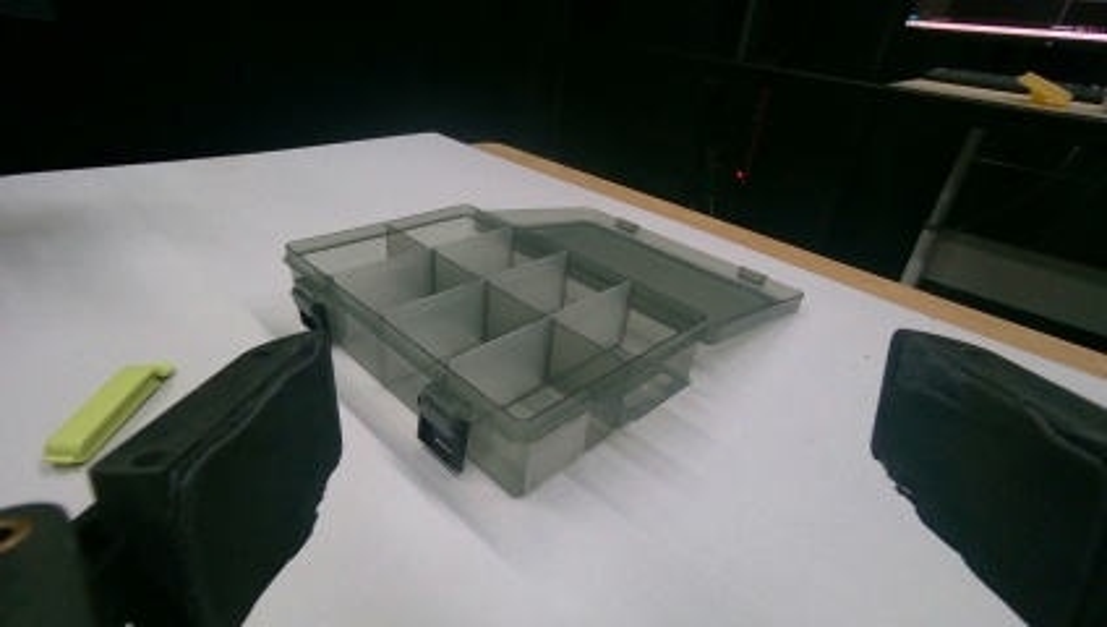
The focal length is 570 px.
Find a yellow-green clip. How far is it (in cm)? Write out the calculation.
Location: (90, 427)
Opposite edges: (56, 461), (154, 364)
Size in pixels = sqrt((154 - 56)^2 + (461 - 364)^2) = 138 px
Physical size: about 5.5 cm
Depth = focal length * physical size / size in pixels = 570 * 5.5 / 138 = 22.7 cm
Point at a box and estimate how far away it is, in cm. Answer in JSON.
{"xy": [439, 296], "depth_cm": 27.7}
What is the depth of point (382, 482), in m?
0.225
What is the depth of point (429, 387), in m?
0.225
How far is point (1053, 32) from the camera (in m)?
1.193
